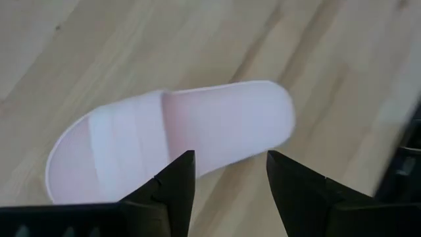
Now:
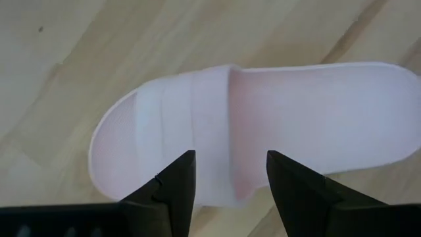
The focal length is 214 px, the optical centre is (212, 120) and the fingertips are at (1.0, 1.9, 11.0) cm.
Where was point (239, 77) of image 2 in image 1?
[170, 98]
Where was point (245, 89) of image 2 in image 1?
[176, 104]
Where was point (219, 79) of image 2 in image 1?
[154, 101]
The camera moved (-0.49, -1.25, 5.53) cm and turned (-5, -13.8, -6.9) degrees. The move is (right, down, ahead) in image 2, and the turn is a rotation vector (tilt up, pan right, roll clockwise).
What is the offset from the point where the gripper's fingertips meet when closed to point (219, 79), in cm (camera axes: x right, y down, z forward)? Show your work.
In image 1: (154, 101)
Lens distortion: small
With the camera's turn undone = (154, 101) rotated by (5, 13.8, 6.9) degrees = (210, 79)
Shift in x = 210 - 219 = -9 px, too small to triangulate
Depth by eye ≈ 14.2 cm
Right of the camera = (x - centre x) · depth / focal length = (219 - 212) · 14.2 / 214 = 0.5 cm
Down from the camera = (y - centre y) · depth / focal length = (79 - 120) · 14.2 / 214 = -2.7 cm
Offset = (right, down, depth) - fingertips = (0.5, -2.7, 14.2) - (1.0, 1.9, 11.0) = (-0.5, -4.6, 3.2) cm
Would closing now pinch that exact spot? no
